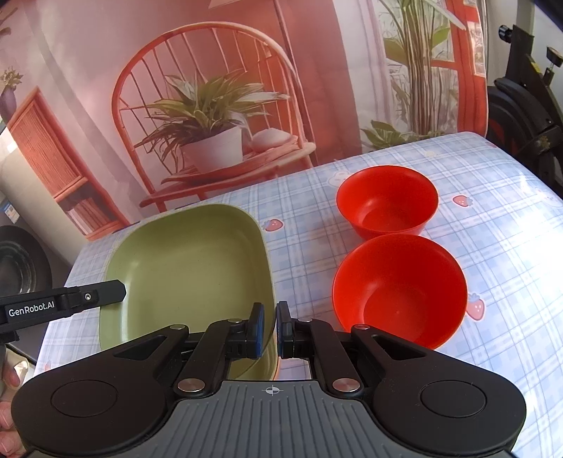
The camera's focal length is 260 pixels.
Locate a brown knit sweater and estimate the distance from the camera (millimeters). not in this picture
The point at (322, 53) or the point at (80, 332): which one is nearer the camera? point at (80, 332)
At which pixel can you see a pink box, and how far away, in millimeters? no pink box visible
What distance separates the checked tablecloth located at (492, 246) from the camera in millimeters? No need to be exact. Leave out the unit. 225
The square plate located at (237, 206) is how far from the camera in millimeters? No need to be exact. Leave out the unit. not in this picture
